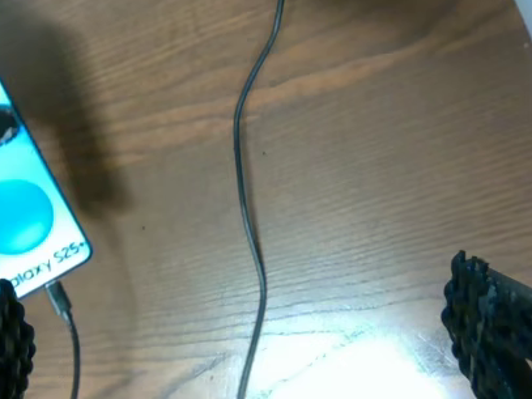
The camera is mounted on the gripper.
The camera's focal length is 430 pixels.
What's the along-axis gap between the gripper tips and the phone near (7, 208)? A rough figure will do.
19 centimeters
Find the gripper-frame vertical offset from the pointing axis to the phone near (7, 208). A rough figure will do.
8 centimeters down
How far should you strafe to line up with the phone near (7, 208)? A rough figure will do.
15 centimeters left
